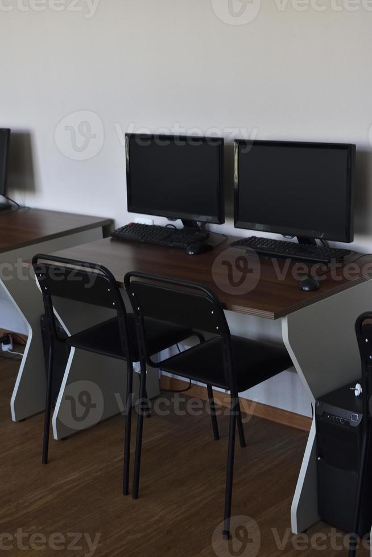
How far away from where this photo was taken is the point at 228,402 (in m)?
3.28

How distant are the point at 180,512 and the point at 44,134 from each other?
2.06 m

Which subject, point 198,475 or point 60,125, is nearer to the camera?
point 198,475

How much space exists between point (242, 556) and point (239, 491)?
352mm

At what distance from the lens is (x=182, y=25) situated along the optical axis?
303cm

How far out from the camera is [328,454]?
2334mm

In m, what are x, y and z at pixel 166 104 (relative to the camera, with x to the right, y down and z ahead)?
(-0.08, -0.75, 3.17)

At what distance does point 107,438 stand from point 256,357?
87cm

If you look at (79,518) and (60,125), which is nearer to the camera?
(79,518)

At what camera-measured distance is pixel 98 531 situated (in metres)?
2.43

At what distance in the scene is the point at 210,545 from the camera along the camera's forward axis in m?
2.34

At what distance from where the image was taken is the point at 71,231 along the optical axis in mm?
3367

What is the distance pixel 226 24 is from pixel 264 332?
1241mm

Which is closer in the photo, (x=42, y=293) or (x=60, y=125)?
(x=42, y=293)

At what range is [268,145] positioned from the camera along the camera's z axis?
8.92 ft

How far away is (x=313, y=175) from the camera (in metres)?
2.61

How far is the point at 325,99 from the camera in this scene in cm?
268

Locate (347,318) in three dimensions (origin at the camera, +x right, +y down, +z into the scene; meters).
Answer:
(0.54, 0.13, 2.47)

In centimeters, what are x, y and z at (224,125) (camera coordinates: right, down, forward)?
(16, -62, 300)

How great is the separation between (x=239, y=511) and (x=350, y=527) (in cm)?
37

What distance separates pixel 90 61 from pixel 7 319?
5.07 ft
